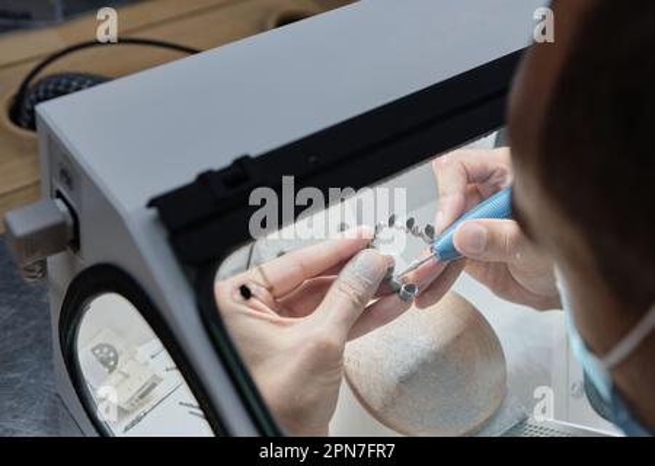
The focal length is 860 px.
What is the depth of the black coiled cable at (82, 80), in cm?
93.0
